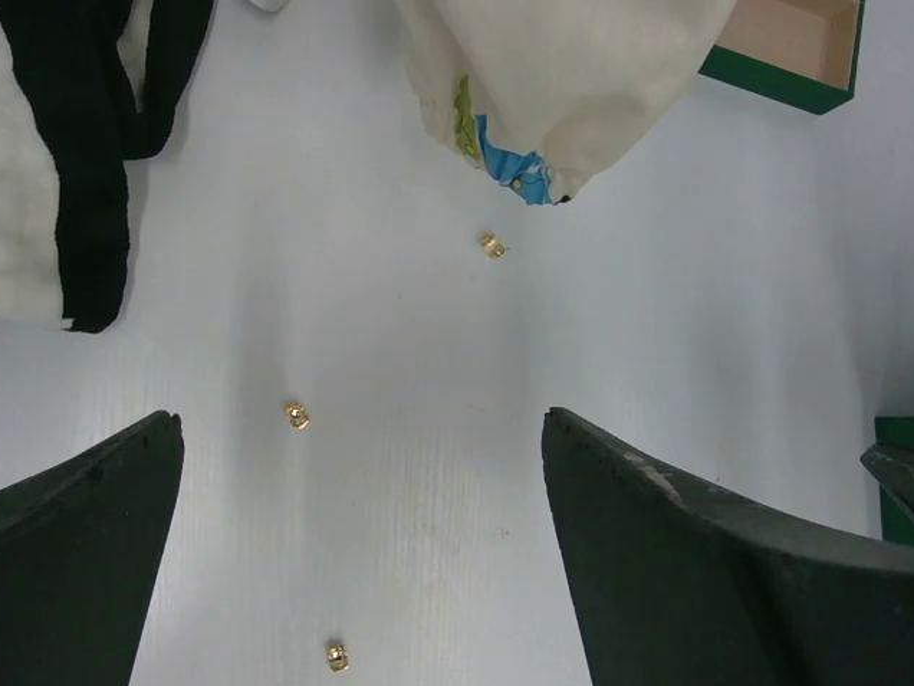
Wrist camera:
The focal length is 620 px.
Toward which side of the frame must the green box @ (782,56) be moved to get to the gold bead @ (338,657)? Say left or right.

left

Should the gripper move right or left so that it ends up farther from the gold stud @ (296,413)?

right

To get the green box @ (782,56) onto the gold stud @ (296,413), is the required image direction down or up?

down

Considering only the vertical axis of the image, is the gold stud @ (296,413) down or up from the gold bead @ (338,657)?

up

